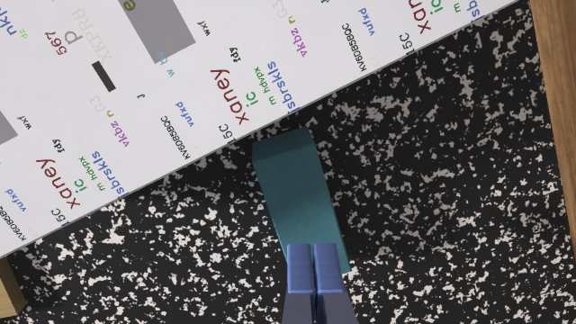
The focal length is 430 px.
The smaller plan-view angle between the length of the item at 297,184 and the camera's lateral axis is 73°.
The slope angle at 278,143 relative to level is 90°.
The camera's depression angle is 71°.
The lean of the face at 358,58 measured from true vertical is 90°.
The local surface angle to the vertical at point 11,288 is 1°.
